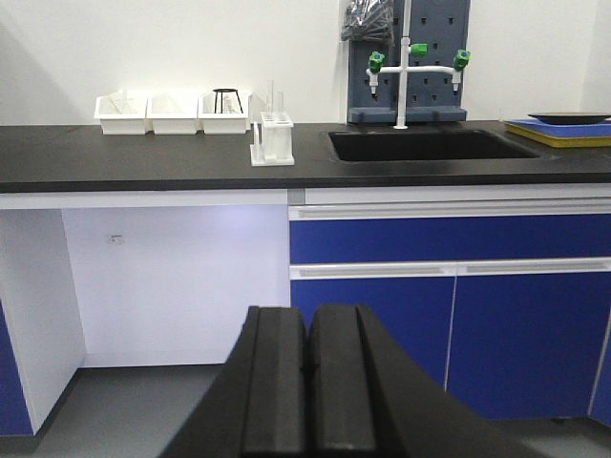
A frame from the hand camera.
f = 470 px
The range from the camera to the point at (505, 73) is 67.1 in.
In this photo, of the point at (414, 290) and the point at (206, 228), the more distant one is the point at (206, 228).
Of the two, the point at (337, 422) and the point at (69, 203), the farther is the point at (69, 203).
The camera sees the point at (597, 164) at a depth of 43.0 in.
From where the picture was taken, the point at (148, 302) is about 58.8 in away.
